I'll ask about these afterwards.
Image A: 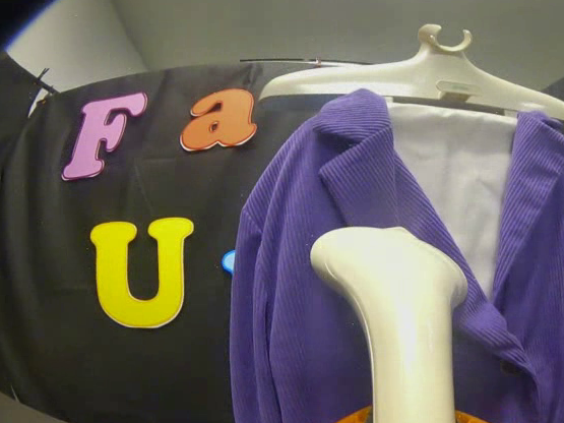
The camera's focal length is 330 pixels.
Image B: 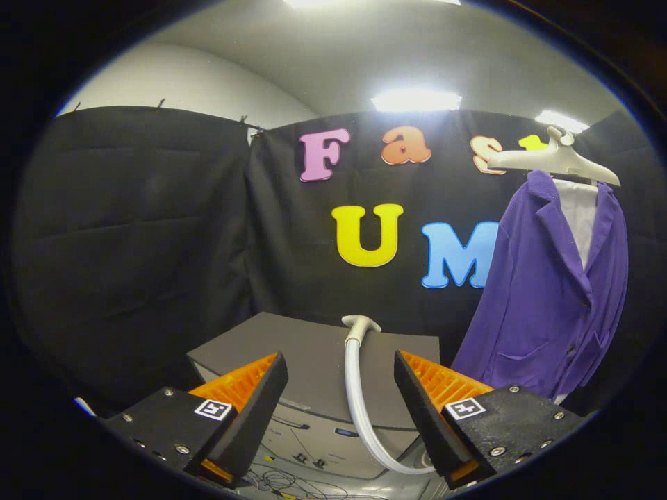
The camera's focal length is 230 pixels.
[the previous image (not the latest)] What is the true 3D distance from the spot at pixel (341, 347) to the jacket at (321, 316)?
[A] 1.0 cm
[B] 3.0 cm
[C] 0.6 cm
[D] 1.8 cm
B
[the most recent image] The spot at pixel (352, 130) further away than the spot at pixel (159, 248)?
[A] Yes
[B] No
A
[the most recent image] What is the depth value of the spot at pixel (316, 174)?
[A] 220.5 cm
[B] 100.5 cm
B
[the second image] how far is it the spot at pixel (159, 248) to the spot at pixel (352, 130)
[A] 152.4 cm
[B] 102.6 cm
B
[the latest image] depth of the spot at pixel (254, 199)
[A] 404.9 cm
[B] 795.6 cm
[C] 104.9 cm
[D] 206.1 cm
C
